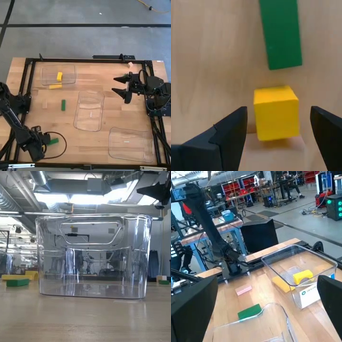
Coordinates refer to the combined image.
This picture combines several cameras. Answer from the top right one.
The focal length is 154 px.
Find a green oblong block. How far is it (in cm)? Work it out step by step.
Location: (280, 33)
Edges: (264, 35), (299, 31)
Size in the image = sqrt((299 - 264)^2 + (35 - 31)^2) = 35 px
Real size ≈ 2.3 cm
Distance = focal length * real size / size in the image = 154 * 2.3 / 35 = 10.1 cm
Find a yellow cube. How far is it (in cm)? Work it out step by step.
Location: (275, 113)
Edges: (255, 115), (298, 111)
Size in the image = sqrt((298 - 255)^2 + (115 - 111)^2) = 43 px
Real size ≈ 2.7 cm
Distance = focal length * real size / size in the image = 154 * 2.7 / 43 = 9.7 cm
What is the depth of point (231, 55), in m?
0.110
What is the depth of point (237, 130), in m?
0.079
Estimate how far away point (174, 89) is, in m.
0.112
